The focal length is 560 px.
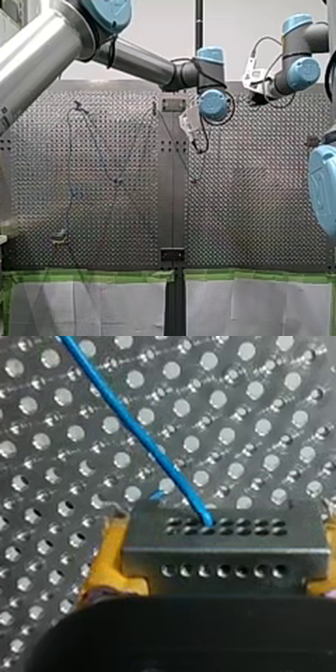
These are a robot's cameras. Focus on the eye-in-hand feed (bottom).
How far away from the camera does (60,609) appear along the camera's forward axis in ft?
1.171

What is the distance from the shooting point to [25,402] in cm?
31.8

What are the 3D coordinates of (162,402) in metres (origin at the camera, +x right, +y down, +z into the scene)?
(-0.003, -0.056, 0.314)

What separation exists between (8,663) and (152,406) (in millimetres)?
192

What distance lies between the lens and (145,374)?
310 millimetres

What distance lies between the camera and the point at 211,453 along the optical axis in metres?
0.327

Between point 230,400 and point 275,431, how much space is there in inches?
1.27

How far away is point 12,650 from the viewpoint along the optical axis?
0.370 m

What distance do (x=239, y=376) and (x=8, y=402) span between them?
0.126m

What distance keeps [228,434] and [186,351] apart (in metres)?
0.051

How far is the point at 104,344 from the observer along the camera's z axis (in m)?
0.306

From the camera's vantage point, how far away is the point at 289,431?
32.2 cm

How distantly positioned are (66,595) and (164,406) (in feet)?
0.431

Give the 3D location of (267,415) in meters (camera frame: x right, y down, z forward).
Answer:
(0.057, -0.050, 0.319)

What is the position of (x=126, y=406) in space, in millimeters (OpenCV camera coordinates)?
(-22, -54, 317)

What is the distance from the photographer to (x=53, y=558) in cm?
34.6

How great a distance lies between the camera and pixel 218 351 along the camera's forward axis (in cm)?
30.5

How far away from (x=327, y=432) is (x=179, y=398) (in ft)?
0.287
